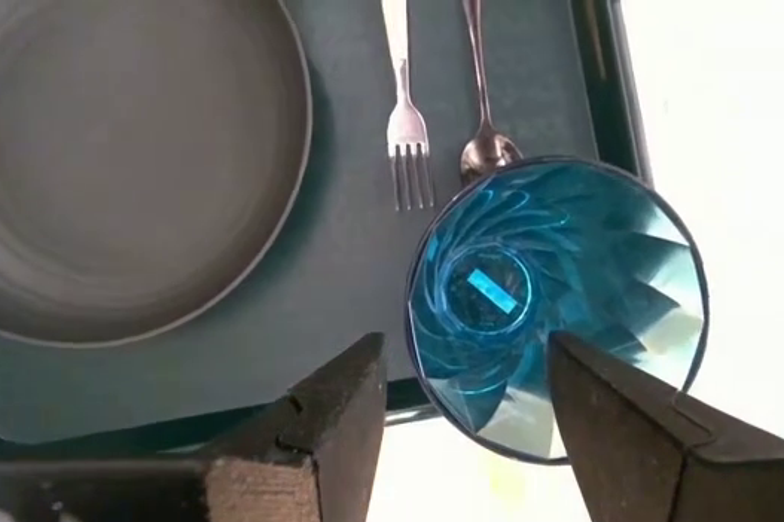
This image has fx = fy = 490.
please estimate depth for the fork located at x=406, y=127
I'd say 300 mm.
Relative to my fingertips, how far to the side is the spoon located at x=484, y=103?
Best guess: 25 mm right.
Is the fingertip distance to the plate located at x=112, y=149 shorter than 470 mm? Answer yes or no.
yes
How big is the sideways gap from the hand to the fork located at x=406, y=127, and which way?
Estimate: 22 mm left.
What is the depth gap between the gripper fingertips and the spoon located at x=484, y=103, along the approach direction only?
I'd say 221 mm.
